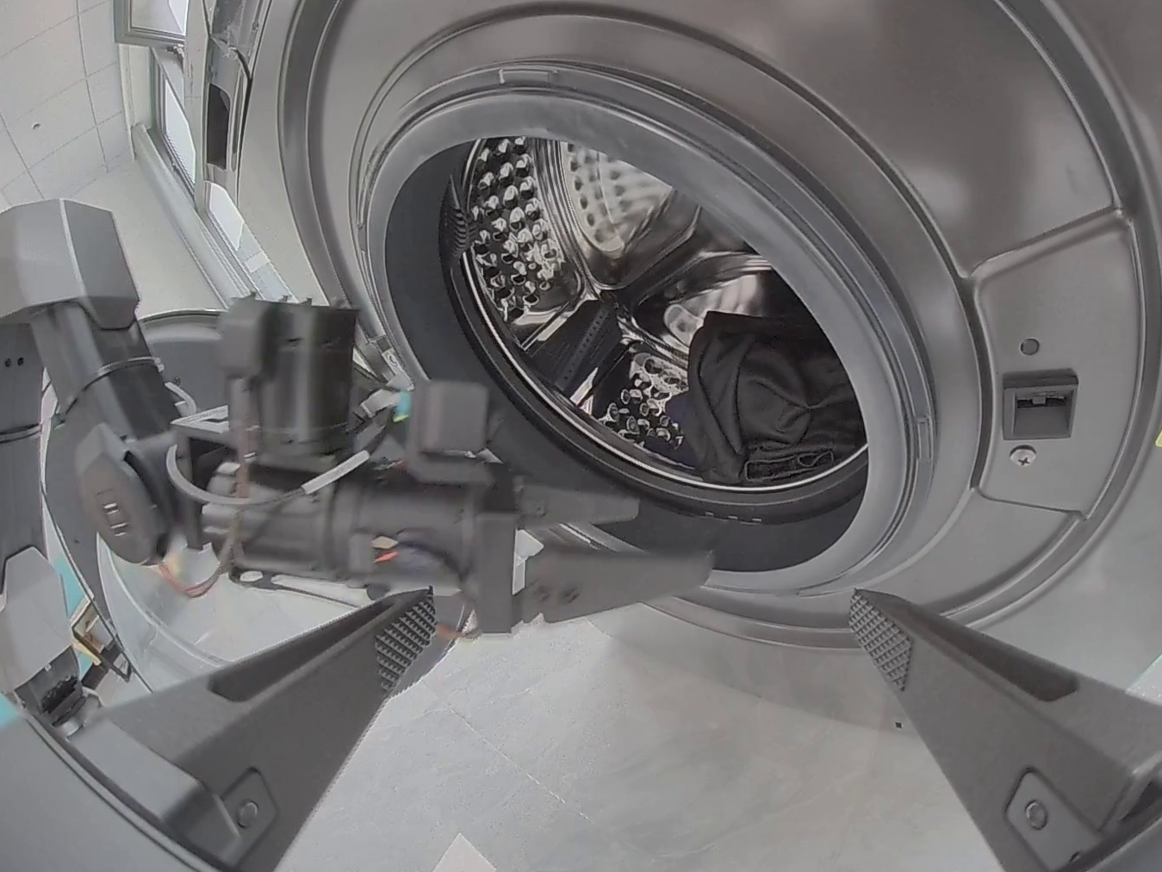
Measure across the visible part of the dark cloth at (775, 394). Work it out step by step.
Actual size ≈ 12.3 cm
Edge pixels: (769, 482), (782, 320)
Apparent size = √((782 - 769)² + (482 - 320)²) = 163 px
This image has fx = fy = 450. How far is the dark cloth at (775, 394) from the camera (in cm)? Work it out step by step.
Depth = focal length × actual size / apparent size = 450 × 12.3 / 163 = 34.0 cm
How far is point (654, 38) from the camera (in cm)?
9.8
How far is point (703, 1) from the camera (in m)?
0.085
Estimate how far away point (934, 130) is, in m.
0.079
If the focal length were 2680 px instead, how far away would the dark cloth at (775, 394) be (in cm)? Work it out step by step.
Depth = focal length × actual size / apparent size = 2680 × 12.3 / 163 = 202.2 cm
